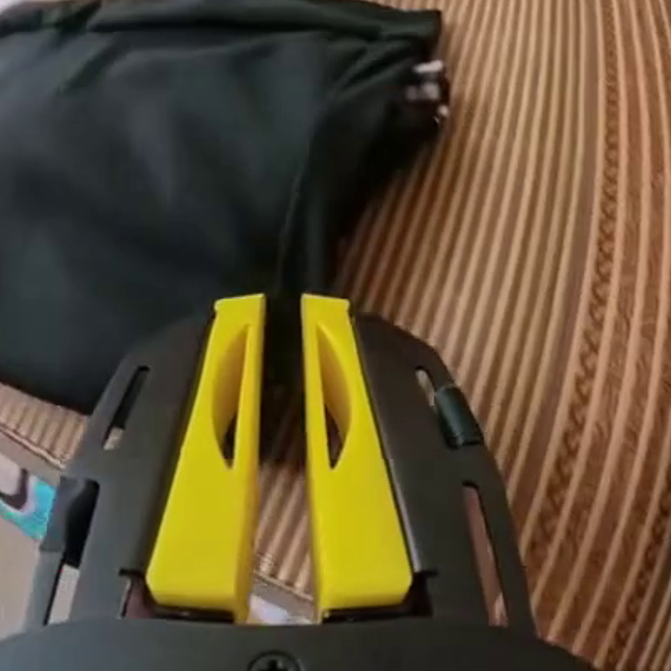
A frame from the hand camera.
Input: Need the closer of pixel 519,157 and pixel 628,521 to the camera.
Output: Pixel 628,521
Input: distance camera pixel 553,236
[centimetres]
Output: 20.7 centimetres
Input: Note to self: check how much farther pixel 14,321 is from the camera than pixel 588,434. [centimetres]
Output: 3.1 centimetres
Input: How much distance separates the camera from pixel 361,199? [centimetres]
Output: 22.5 centimetres
